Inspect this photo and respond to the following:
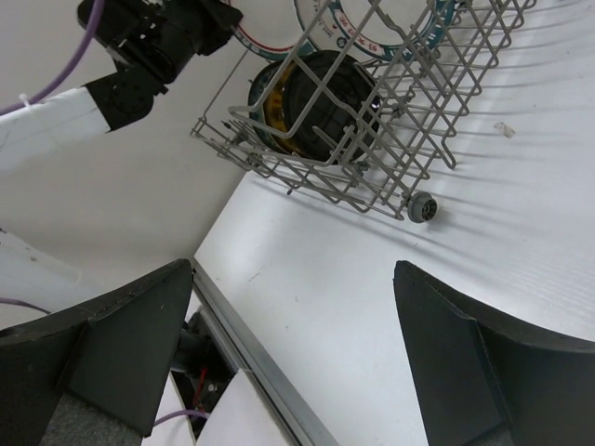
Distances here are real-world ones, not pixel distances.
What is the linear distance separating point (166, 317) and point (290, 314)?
15.75 inches

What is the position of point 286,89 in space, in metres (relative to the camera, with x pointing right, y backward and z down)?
(-0.024, -0.464, -0.166)

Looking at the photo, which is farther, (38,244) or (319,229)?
(38,244)

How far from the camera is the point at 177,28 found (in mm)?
448

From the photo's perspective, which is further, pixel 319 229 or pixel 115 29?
pixel 319 229

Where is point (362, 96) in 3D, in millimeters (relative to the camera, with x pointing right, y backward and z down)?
(76, -490, -167)

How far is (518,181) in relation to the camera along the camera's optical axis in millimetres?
364

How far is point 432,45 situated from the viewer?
506mm

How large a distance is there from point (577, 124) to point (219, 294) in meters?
0.577

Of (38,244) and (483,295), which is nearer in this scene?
(483,295)

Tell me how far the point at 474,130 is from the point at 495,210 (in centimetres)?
11.9

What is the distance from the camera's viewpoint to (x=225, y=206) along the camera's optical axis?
0.843 metres

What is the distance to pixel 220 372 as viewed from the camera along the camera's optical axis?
1.803 feet

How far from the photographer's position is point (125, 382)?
0.314ft

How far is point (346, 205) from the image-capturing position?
537mm

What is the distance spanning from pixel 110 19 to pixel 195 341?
45.6 cm

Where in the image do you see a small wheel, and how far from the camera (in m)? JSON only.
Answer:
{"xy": [420, 209], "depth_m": 0.392}

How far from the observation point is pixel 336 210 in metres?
0.547
